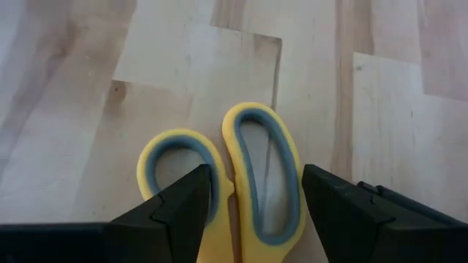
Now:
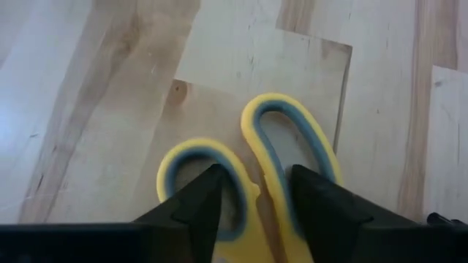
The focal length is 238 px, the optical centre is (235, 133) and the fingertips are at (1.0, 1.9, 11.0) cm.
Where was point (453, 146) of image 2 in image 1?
[375, 121]
